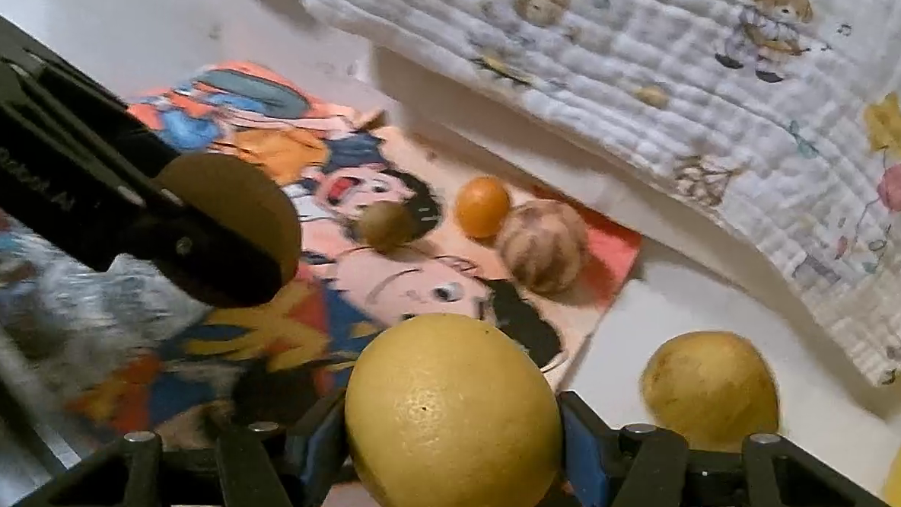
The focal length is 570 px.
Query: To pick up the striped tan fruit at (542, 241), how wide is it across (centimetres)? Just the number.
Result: 4.7
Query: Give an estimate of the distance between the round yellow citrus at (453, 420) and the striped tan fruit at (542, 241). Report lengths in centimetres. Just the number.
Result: 18.8
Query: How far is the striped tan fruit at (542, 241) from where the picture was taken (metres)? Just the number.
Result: 0.289
